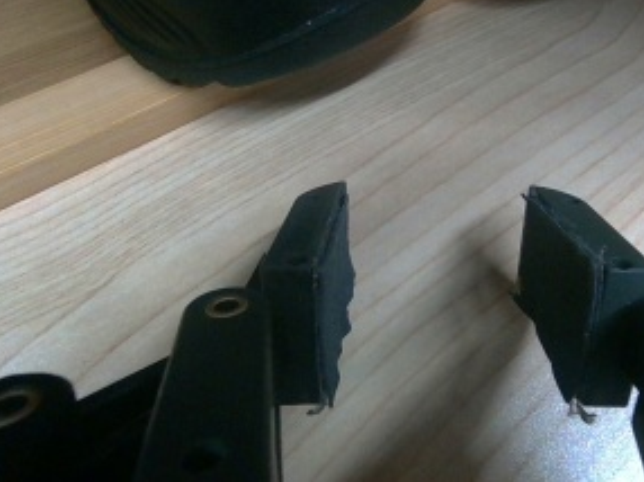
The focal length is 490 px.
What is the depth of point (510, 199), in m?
0.123
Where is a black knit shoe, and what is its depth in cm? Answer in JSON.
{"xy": [228, 12], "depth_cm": 9.8}
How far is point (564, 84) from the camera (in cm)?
14.4
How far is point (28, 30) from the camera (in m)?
0.136
